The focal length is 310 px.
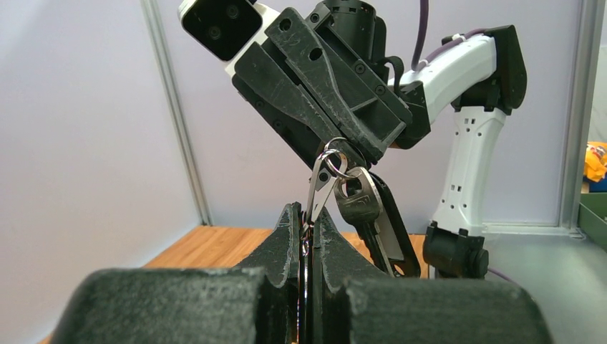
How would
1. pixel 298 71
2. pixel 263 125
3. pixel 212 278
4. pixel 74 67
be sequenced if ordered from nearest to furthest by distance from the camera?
1. pixel 212 278
2. pixel 298 71
3. pixel 74 67
4. pixel 263 125

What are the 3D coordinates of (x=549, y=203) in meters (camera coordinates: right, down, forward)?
(0.556, 0.066, 0.708)

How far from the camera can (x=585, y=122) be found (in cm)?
62.9

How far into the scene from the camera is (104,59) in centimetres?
75.8

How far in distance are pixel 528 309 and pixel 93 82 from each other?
0.914 metres

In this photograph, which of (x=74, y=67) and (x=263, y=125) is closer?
(x=74, y=67)

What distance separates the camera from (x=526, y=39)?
0.623 metres

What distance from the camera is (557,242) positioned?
25.80 inches

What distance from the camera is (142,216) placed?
2.775ft

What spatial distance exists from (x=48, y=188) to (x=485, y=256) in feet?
2.759

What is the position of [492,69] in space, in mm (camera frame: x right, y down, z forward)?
(251, -145, 419)

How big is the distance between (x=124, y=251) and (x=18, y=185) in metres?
0.280

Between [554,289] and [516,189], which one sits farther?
[516,189]

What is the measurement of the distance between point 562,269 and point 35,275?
40.41 inches

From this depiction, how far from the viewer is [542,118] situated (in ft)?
2.159

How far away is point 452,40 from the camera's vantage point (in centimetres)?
42.9

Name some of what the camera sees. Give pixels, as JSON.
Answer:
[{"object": "black-headed key", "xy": [360, 206]}, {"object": "keyring", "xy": [332, 162]}, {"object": "thin silver key", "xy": [317, 193]}]

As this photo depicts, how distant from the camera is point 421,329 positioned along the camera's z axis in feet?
0.102
